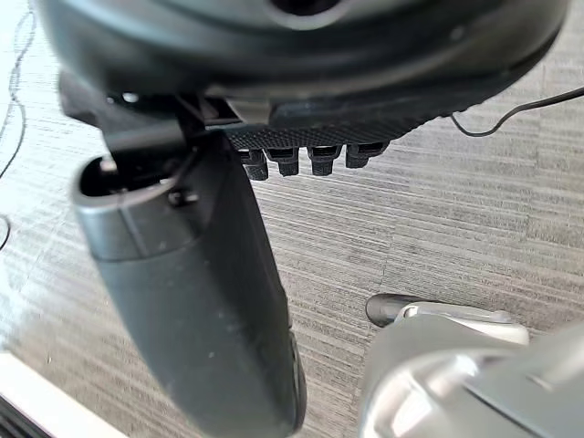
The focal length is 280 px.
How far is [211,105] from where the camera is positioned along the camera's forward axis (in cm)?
5.5

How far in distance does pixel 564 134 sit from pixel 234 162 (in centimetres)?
76.5

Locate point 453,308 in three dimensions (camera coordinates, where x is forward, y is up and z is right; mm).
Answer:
(519, -160, 292)

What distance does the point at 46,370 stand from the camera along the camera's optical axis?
27.40 inches

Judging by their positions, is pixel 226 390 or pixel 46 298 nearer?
pixel 226 390

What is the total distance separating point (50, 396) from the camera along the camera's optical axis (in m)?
0.641

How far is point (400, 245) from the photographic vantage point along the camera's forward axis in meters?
0.581

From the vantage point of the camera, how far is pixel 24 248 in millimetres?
841

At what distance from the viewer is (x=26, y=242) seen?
0.846 m

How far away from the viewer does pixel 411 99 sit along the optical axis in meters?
0.055

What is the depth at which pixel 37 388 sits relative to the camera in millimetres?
654

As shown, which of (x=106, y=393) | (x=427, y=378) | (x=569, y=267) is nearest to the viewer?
(x=427, y=378)

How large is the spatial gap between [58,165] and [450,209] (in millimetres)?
1168

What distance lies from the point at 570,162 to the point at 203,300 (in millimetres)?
755

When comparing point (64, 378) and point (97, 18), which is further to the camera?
point (64, 378)

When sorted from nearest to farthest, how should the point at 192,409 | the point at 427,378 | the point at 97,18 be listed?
the point at 97,18
the point at 192,409
the point at 427,378

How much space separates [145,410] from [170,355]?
0.740m

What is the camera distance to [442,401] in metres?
0.133

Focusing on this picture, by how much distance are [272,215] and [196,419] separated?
2.008 feet

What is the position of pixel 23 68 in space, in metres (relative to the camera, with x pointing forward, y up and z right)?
(1.155, 0.668, -1.184)

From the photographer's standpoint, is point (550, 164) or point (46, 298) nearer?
point (550, 164)

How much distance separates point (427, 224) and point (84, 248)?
2.958 ft

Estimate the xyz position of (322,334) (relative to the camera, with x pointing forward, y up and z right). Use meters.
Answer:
(0.567, -0.227, 0.050)
